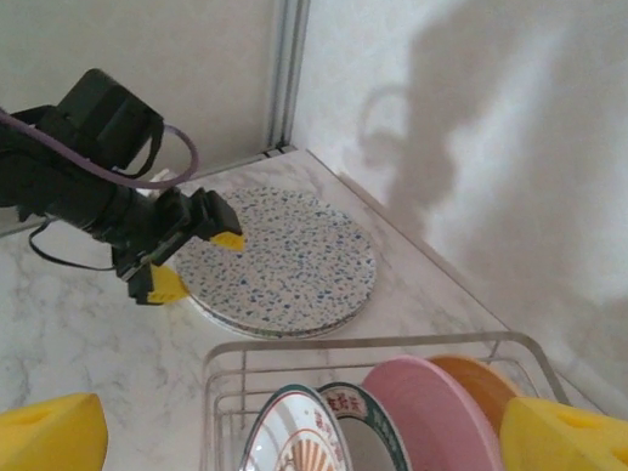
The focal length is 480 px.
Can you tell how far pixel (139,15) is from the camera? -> 595 millimeters from the camera.
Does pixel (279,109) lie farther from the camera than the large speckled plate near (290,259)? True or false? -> True.
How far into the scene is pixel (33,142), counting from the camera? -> It's about 330 millimeters away.
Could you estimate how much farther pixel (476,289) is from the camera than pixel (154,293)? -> 134 millimeters behind.
